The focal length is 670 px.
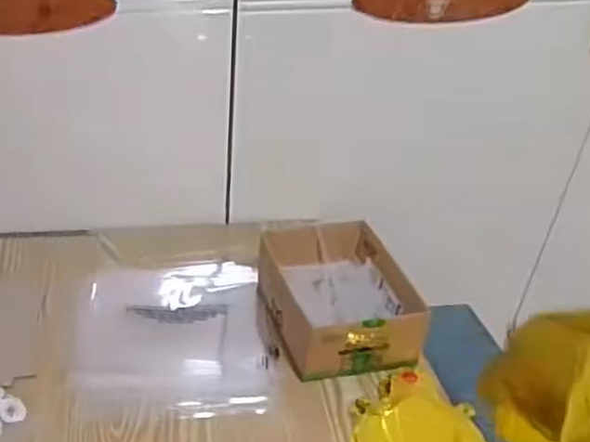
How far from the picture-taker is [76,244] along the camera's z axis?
0.836 meters

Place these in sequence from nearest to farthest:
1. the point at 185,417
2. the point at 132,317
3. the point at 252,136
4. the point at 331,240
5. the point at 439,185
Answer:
1. the point at 185,417
2. the point at 132,317
3. the point at 331,240
4. the point at 252,136
5. the point at 439,185

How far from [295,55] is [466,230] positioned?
14.57 inches

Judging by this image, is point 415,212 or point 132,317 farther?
point 415,212

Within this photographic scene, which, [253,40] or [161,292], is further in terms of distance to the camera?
[253,40]

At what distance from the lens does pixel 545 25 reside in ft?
3.105

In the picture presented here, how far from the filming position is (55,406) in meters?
0.597

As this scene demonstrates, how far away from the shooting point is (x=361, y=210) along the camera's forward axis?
1.031 meters

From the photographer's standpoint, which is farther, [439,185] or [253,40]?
[439,185]

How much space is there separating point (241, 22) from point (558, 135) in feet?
1.497

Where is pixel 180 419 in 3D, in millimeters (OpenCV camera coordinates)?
(-107, 187, 606)

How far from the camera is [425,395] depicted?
0.657 m

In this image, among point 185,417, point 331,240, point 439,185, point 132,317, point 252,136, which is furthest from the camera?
point 439,185

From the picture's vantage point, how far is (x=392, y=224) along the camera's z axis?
104.8 cm

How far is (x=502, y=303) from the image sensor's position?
3.585 ft

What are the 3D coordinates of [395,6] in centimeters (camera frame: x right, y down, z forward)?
(10.4, -23.4, 85.8)

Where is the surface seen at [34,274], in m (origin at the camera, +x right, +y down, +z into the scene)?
(-0.316, 0.063, 0.780)

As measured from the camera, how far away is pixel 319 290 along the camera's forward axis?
76.0 centimetres

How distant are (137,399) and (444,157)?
0.585 m

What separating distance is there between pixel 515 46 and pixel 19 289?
68.3 centimetres

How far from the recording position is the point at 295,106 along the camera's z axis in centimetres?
92.6

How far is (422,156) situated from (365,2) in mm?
247

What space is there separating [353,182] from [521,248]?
273 mm
